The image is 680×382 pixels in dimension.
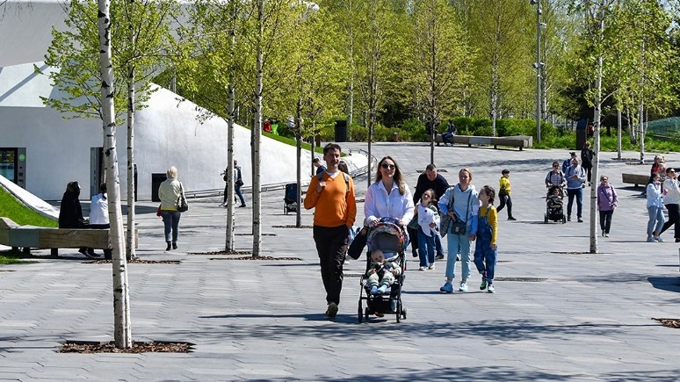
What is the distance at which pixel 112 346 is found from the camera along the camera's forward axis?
32.4ft

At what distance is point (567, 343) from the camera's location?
11.0 m

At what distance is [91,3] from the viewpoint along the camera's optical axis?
23420 mm

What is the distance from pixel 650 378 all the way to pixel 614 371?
39 cm

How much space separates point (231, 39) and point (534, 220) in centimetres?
1465

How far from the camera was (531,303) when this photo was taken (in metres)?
14.6

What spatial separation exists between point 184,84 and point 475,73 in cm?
5844

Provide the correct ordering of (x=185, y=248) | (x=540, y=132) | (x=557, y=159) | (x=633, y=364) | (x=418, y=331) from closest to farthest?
1. (x=633, y=364)
2. (x=418, y=331)
3. (x=185, y=248)
4. (x=557, y=159)
5. (x=540, y=132)

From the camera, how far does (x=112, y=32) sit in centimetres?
2143

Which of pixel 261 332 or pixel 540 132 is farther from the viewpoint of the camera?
pixel 540 132

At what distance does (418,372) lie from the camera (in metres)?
9.02

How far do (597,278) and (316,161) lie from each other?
28.3 ft

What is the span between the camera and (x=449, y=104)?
1989 inches

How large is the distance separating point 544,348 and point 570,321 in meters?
2.19

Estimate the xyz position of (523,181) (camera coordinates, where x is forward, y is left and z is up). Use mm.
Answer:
(44836, -6908, 365)

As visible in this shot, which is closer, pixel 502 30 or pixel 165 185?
pixel 165 185

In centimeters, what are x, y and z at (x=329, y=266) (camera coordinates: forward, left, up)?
(1233, 11, -79)

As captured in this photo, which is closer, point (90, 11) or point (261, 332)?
point (261, 332)

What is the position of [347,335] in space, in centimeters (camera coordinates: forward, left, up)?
(1107, -7, -135)

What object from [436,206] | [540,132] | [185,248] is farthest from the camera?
[540,132]

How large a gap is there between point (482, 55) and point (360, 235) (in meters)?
63.8

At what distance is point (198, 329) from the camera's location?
11320 mm

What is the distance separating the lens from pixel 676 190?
86.5 feet
